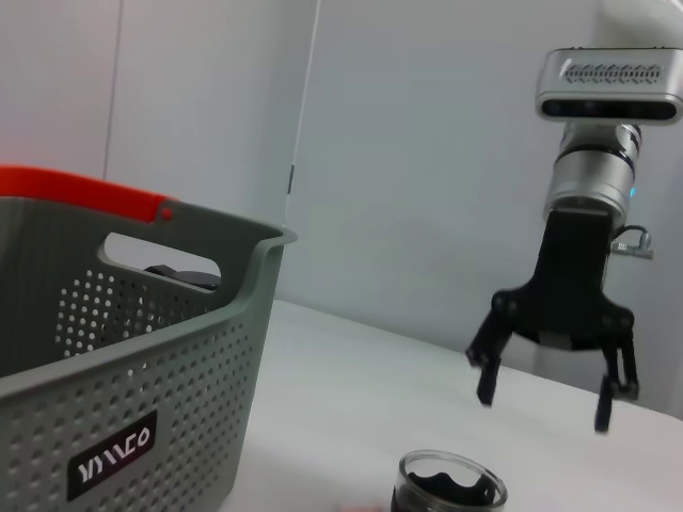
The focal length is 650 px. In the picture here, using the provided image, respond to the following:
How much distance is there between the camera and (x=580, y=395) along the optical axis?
815mm

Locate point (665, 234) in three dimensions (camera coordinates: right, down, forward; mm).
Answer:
(416, -33, 825)

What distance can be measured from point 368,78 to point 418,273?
0.926ft

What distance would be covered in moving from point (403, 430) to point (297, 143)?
47.9cm

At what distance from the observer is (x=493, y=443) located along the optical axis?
0.635 m

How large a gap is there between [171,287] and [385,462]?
236 mm

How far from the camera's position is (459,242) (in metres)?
0.901

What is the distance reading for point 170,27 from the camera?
64.6cm

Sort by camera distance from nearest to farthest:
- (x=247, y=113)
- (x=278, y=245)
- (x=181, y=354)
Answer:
(x=181, y=354), (x=278, y=245), (x=247, y=113)

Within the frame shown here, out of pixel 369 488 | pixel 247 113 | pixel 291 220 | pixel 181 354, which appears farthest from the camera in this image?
pixel 291 220

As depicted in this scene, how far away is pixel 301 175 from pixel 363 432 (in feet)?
1.507

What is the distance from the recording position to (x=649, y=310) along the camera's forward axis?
2.782 feet

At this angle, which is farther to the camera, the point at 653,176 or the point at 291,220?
the point at 291,220

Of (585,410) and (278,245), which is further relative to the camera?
(585,410)

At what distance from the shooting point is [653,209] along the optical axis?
0.826 metres

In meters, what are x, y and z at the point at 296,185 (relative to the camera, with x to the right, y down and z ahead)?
(-0.057, -0.112, 0.962)

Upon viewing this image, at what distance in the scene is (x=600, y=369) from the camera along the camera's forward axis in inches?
34.41

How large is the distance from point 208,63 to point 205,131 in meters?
0.074

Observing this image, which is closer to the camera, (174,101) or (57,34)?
(57,34)

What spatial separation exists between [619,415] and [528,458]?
8.45 inches

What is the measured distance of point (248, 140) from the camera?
32.36 inches

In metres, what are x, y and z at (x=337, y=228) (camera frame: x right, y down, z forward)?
(0.004, -0.046, 0.953)

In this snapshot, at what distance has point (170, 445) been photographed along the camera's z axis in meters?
0.349
